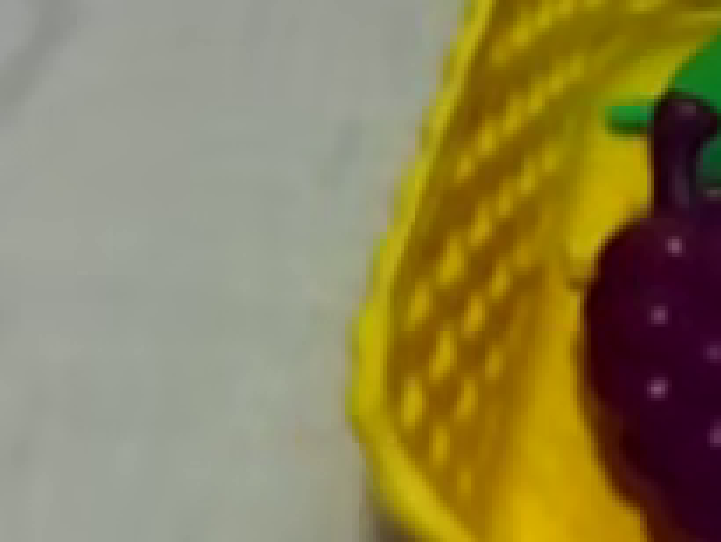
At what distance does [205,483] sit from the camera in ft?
1.036

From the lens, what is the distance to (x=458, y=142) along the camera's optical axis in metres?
0.242

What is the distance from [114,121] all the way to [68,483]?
0.103 metres

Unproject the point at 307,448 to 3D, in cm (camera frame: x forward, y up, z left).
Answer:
(31.9, -4.1, 1.2)

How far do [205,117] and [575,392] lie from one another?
12.5cm

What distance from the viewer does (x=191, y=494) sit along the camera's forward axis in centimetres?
31.5

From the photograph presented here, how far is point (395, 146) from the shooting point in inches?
14.13

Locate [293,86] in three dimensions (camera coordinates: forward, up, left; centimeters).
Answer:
(37.0, 5.0, 1.8)

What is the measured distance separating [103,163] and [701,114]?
0.157 m

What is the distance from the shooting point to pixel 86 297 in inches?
13.43

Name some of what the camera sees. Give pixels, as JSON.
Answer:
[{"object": "yellow basket", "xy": [487, 149]}]

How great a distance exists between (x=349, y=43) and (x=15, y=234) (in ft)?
0.343

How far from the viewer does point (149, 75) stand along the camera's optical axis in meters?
0.373

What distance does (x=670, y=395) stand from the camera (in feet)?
0.926

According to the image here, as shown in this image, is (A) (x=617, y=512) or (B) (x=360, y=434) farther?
(A) (x=617, y=512)

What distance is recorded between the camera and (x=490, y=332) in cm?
28.0

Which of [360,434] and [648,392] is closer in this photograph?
[360,434]
